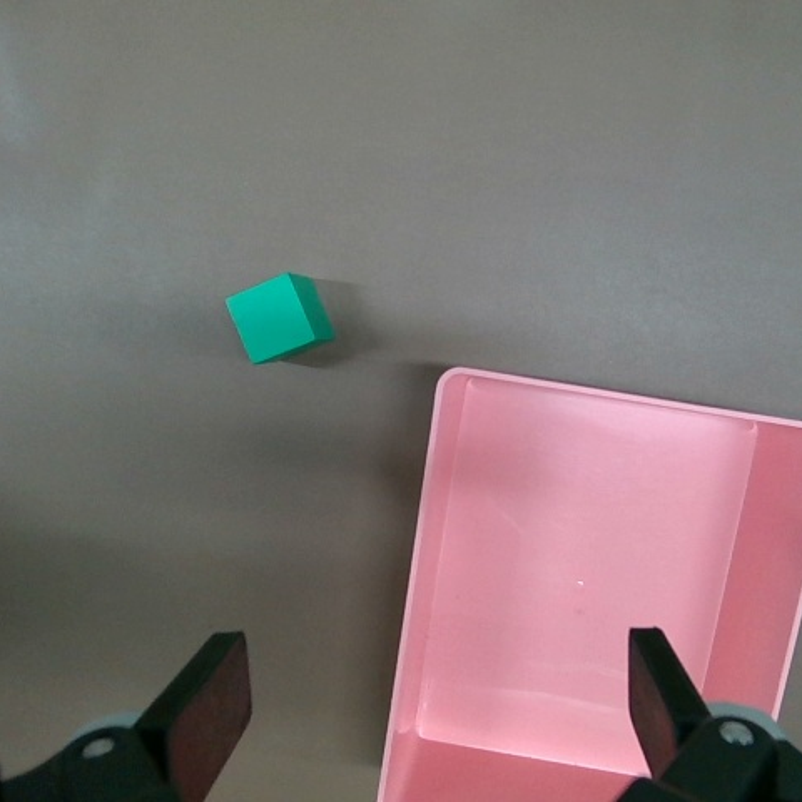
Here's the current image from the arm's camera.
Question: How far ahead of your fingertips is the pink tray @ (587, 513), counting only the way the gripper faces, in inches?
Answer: 12.6 inches in the pointing direction.

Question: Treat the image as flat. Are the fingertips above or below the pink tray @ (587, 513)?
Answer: In the image, the fingertips are below the pink tray @ (587, 513).

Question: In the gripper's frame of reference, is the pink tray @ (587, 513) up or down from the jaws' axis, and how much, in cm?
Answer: The gripper should go 6.1 centimeters down.

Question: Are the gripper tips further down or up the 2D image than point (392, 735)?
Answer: The gripper tips are further up in the 2D image.

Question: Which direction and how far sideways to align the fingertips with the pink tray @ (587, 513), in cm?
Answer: Maybe 9.4 centimeters right.

